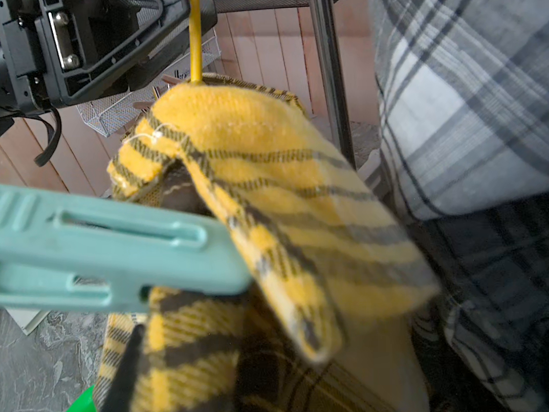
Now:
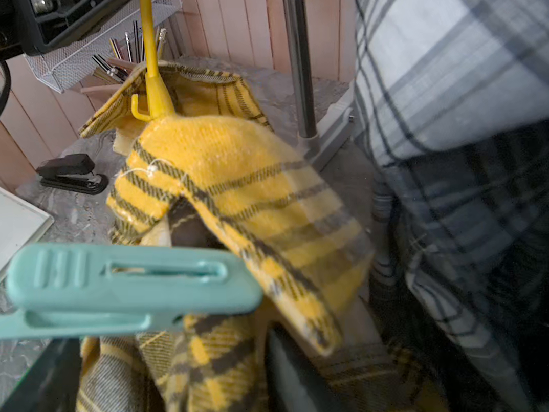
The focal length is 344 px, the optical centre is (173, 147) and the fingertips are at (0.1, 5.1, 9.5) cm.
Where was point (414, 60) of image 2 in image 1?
[425, 137]
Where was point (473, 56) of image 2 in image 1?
[472, 139]
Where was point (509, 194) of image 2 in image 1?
[540, 255]
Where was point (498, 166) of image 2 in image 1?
[521, 229]
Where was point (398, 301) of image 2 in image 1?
[444, 358]
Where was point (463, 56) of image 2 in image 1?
[464, 137]
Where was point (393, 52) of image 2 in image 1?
[408, 128]
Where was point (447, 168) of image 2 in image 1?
[471, 228]
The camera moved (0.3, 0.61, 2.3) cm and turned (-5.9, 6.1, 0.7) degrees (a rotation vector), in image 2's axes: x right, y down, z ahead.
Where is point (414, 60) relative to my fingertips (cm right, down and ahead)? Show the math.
In image 1: (425, 137)
Lens distortion: small
With the camera's turn undone = (425, 137) rotated by (5.9, -6.1, -0.7) degrees = (374, 100)
Disparity in x = 374 - 414 = -40 px
Pixels from centre = 374 - 173 = 201 px
Depth = (focal length × move right - pixels from centre × move ahead) / disparity = (344 × 0.3 - 201 × 2.3) / (-40) = (103.2 - 462.3) / (-40) = -359.1 / (-40) = 9.0 cm
Right of the camera ≈ 6.3 cm
Down from the camera ≈ -2.1 cm
From the fingertips = (right, down, depth) - fingertips = (6.3, -2.1, 9.0) - (0.1, 5.1, 9.5) = (6.2, -7.2, -0.5) cm
Would the fingertips close on that exact spot? no
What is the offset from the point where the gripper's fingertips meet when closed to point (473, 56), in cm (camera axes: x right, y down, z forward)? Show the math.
In image 1: (472, 139)
Lens distortion: small
With the camera's turn undone = (472, 139) rotated by (5.9, -6.1, -0.7) degrees = (415, 102)
Disparity in x = 415 - 473 = -58 px
Pixels from centre = 415 - 173 = 242 px
Depth = (focal length × move right - pixels from centre × move ahead) / disparity = (344 × 0.3 - 242 × 2.3) / (-58) = (103.2 - 556.6) / (-58) = -453.4 / (-58) = 7.8 cm
Right of the camera ≈ 6.9 cm
Down from the camera ≈ -1.9 cm
From the fingertips = (right, down, depth) - fingertips = (6.9, -1.9, 7.8) - (0.1, 5.1, 9.5) = (6.8, -7.0, -1.7) cm
Would the fingertips close on that exact spot? no
